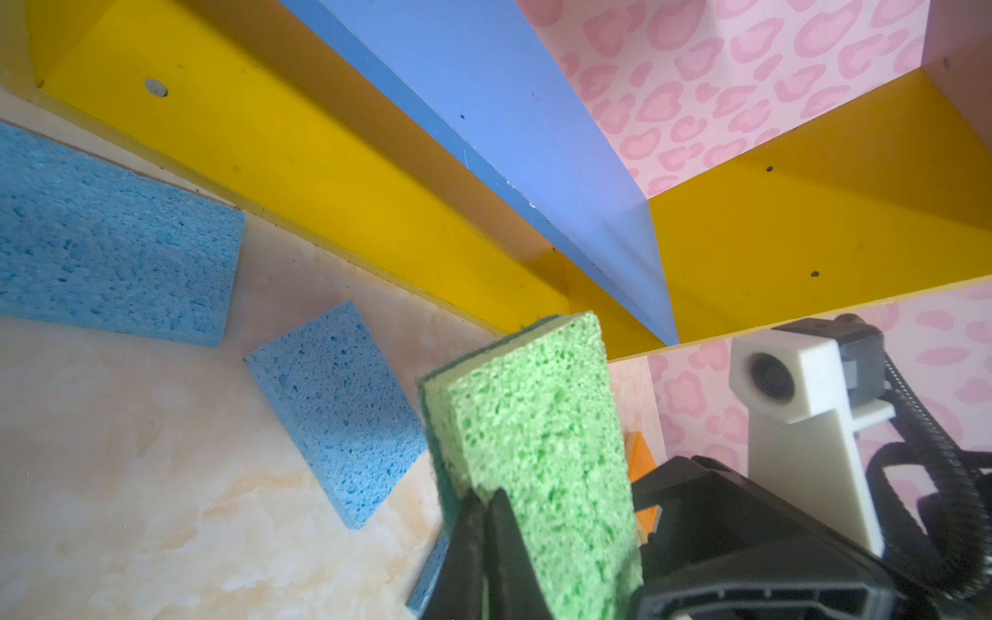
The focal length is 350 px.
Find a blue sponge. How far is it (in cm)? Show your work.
Position in the image: (119, 250)
Edges: (93, 327), (123, 169)
Span in pixels = √((123 - 93)² + (327 - 169)²) = 161 px
Physical span ≈ 7.6 cm
Depth = focal length · physical span / span in pixels = 350 · 7.6 / 161 = 16.5 cm
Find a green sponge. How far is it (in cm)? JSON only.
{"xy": [525, 433], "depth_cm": 9.9}
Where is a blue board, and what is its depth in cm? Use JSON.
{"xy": [460, 61], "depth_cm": 19.5}
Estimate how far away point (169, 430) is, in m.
0.173
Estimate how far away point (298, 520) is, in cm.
20.3
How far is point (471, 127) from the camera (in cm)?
18.5
